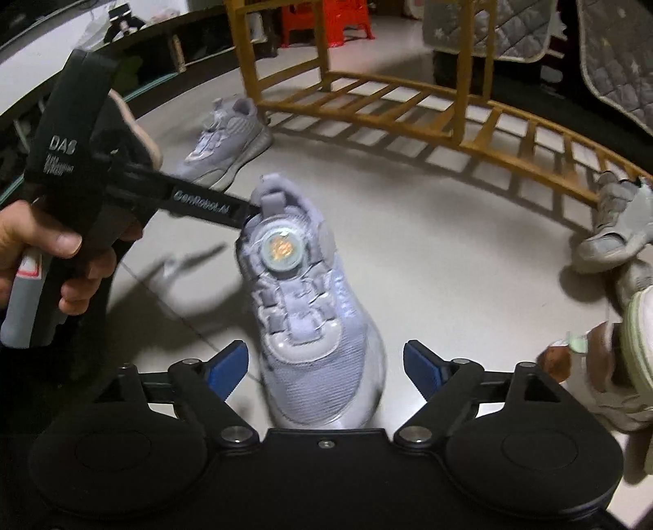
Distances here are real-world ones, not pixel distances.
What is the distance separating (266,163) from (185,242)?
0.17 m

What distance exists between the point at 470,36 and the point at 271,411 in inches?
15.64

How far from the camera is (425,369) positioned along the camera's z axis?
0.348 feet

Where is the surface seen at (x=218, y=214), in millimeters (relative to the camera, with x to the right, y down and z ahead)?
(-69, -37, 181)

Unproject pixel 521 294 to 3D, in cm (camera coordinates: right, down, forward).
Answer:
(18.2, 2.1, 24.4)

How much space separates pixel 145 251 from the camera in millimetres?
339

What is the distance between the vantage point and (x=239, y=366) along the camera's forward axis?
11.4 cm

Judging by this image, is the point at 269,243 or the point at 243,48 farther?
the point at 243,48

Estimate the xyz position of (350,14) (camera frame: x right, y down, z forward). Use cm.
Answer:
(10.2, -118.6, 102.4)

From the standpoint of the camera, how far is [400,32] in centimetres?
141.5

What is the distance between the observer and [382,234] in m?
0.31

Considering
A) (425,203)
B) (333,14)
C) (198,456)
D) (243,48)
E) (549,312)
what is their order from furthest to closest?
(333,14) → (243,48) → (425,203) → (549,312) → (198,456)

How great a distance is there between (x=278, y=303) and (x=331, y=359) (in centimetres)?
4.6

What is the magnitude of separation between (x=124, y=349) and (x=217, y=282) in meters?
0.12

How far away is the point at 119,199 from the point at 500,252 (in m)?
0.33

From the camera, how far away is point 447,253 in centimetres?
28.5

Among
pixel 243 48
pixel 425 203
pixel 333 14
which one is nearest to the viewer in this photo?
pixel 425 203

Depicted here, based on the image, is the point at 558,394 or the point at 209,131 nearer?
the point at 558,394

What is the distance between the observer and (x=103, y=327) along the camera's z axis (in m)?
0.27

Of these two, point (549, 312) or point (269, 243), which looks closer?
point (269, 243)

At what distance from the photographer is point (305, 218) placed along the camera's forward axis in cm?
19.4

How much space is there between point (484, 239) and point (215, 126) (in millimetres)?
367

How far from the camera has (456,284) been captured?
0.26m
